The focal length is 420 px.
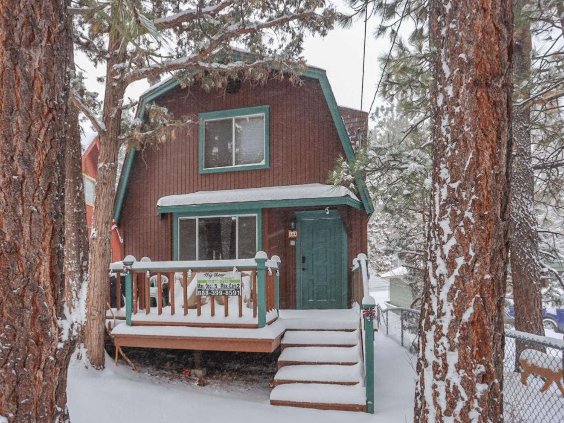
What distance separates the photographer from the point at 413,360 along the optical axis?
7.45 m

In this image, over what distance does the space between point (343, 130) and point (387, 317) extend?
5174 millimetres

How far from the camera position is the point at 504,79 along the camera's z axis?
2.60 m

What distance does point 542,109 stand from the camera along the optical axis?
6615mm

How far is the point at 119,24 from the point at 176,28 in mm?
4894

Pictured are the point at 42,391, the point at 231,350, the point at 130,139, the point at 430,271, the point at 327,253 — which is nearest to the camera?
the point at 42,391

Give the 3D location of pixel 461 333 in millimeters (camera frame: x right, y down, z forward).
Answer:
(1061, 726, 2508)

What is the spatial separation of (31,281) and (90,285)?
439cm

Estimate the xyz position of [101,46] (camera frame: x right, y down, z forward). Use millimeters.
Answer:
(-3252, -2971, 7421)

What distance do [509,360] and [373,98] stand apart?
517 centimetres

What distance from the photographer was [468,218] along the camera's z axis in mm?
2529

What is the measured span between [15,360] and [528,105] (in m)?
6.13

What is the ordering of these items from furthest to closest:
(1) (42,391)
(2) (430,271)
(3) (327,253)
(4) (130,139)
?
(3) (327,253)
(4) (130,139)
(2) (430,271)
(1) (42,391)

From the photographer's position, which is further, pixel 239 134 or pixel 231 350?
pixel 239 134

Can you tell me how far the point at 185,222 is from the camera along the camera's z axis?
884cm

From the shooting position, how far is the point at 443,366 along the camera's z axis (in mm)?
2564

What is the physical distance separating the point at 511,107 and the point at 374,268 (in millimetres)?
20251

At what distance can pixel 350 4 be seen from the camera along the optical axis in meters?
5.53

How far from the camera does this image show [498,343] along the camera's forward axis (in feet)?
8.22

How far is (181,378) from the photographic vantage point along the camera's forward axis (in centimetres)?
628

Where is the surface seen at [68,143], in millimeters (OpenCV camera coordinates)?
(-3191, -1016, 6139)

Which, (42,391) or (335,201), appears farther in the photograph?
(335,201)

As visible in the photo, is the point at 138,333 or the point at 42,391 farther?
the point at 138,333
